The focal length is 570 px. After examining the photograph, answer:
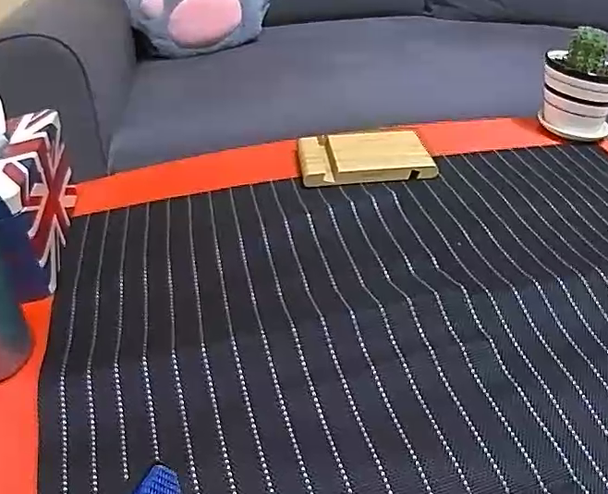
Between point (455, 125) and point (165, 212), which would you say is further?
point (455, 125)

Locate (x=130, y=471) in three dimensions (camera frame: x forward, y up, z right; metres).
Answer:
(0.298, -0.123, -0.104)

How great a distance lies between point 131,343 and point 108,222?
0.564 ft

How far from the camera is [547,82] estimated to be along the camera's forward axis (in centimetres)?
59.3

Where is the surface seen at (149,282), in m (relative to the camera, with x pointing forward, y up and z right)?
(0.434, -0.025, -0.122)

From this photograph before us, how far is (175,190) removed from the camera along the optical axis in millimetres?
544

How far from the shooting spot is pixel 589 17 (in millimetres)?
1201

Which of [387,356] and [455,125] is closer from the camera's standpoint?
[387,356]

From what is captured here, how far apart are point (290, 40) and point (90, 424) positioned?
2.964ft

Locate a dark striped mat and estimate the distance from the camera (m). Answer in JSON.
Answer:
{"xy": [407, 351], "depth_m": 0.357}

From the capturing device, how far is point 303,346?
14.31 inches

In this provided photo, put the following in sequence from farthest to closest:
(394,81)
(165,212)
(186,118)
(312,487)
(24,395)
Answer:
(394,81) → (186,118) → (165,212) → (24,395) → (312,487)

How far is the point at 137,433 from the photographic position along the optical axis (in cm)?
31.9

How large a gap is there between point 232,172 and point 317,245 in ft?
0.506

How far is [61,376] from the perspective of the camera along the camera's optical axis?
351mm

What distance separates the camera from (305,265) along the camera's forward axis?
0.438m

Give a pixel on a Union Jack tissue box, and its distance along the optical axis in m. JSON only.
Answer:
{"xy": [34, 193], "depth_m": 0.417}

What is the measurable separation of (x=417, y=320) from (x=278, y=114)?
48.2 cm

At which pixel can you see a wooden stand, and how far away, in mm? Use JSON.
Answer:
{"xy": [367, 158], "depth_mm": 543}

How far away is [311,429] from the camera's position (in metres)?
0.315

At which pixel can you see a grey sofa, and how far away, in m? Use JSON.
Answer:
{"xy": [455, 53], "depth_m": 0.979}

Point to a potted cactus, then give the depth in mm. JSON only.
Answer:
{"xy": [582, 85], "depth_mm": 554}
